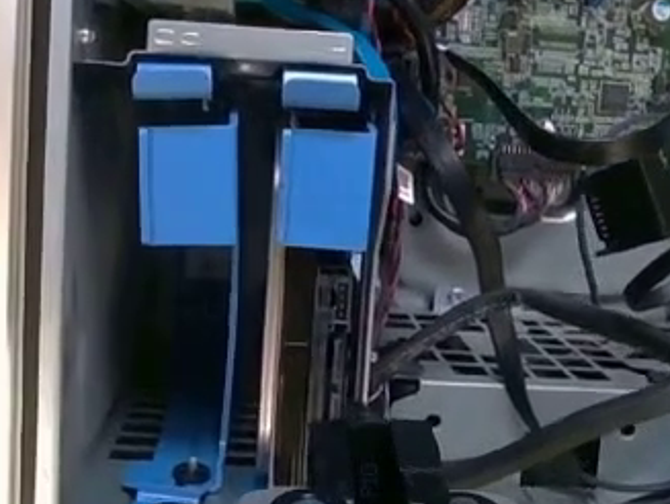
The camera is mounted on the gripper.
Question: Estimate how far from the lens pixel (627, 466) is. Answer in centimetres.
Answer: 26 centimetres

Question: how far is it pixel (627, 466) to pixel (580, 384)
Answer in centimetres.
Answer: 3 centimetres

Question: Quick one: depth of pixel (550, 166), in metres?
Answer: 0.32 metres

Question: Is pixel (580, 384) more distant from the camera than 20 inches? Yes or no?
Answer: no

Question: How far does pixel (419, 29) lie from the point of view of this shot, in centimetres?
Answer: 23 centimetres

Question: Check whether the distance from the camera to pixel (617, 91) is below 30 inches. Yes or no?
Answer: yes

